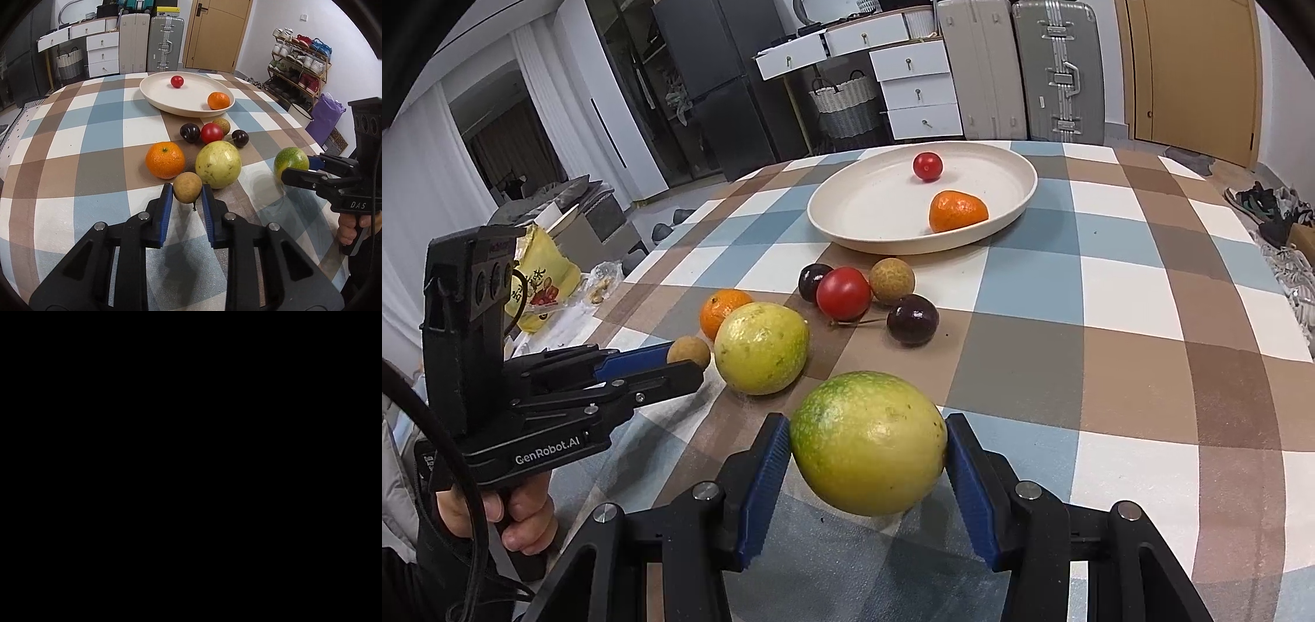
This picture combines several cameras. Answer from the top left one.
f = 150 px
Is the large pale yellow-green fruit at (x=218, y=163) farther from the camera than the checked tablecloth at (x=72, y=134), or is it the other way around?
The checked tablecloth.
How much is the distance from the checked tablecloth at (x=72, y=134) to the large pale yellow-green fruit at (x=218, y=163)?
25.3 centimetres.
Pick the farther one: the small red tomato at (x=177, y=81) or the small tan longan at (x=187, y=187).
The small red tomato.
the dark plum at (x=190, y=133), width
3.4 centimetres.
